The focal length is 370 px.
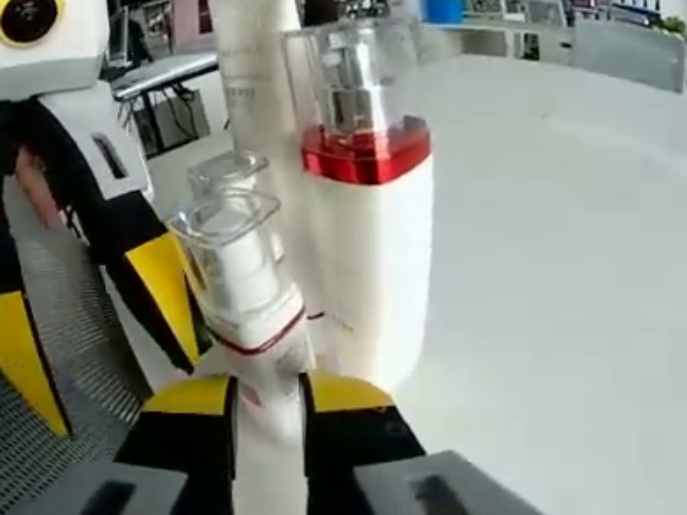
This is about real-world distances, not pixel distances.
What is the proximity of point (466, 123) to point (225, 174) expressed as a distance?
45.1cm

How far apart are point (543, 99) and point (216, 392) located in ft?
2.26

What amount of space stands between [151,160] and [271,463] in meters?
0.51

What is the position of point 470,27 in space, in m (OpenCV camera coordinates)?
(0.941, -1.495, 2.064)

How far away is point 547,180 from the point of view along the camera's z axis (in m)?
0.33

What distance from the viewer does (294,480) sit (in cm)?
14.4

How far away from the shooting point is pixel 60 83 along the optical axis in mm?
105

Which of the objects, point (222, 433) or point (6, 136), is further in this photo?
point (6, 136)

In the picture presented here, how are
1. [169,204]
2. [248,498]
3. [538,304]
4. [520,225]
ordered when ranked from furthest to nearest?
[169,204], [520,225], [538,304], [248,498]

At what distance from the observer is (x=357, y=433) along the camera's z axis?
0.08 metres

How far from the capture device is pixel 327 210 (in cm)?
12.2

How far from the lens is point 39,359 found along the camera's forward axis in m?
0.08

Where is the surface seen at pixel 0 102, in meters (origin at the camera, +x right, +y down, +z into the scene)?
(-0.132, -0.057, 0.088)

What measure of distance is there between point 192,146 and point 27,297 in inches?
20.36

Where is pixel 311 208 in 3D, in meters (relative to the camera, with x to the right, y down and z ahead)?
(-0.011, -0.017, 0.128)

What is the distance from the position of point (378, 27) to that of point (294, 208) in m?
0.07

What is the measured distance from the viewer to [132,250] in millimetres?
112

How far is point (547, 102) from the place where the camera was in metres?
0.54

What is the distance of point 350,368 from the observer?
0.561ft

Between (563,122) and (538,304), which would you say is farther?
(563,122)

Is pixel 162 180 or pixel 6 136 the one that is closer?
pixel 6 136

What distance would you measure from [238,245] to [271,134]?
59mm

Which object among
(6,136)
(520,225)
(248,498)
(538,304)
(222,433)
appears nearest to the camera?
(222,433)
